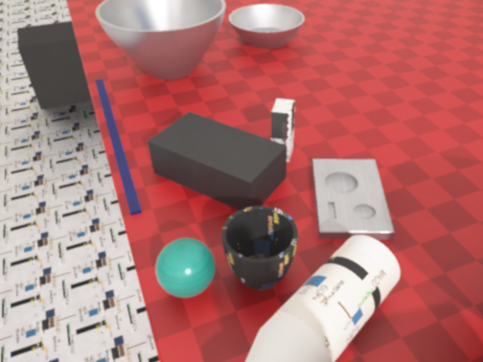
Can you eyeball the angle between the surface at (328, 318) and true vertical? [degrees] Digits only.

64

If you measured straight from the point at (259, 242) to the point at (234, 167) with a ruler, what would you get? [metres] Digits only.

0.072

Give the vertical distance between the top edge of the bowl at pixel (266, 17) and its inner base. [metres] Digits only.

0.029

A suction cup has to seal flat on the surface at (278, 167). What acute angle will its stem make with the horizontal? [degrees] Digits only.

0

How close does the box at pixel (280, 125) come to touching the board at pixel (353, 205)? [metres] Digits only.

0.023

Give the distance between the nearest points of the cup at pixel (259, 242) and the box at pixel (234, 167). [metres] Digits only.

0.034

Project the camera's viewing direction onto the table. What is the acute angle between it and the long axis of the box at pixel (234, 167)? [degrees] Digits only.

54

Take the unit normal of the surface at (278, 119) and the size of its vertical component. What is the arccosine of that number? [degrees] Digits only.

90

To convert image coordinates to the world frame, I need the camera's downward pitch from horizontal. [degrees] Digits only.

40

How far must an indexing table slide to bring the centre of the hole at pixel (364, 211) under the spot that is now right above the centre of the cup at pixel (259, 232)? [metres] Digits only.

0.108

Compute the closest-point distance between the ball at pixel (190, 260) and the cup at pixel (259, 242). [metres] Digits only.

0.009

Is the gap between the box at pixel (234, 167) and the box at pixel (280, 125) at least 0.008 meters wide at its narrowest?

Yes

